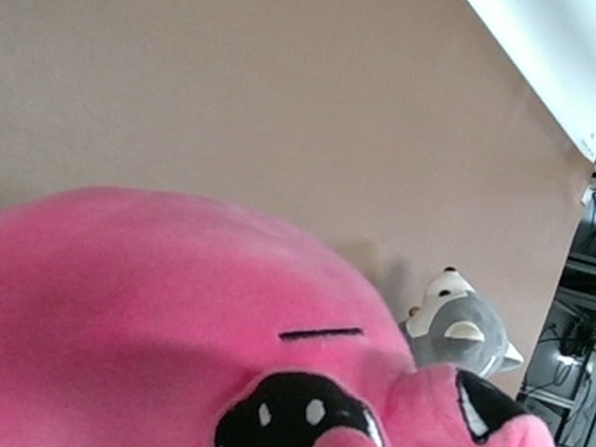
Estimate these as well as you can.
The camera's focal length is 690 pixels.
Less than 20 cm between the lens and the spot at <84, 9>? no
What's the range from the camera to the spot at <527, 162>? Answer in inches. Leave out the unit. 38.2
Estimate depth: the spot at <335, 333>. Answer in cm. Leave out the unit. 21.8
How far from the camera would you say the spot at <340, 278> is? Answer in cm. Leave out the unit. 23.5
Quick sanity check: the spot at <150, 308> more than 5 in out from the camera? yes
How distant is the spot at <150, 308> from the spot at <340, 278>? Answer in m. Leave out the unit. 0.065
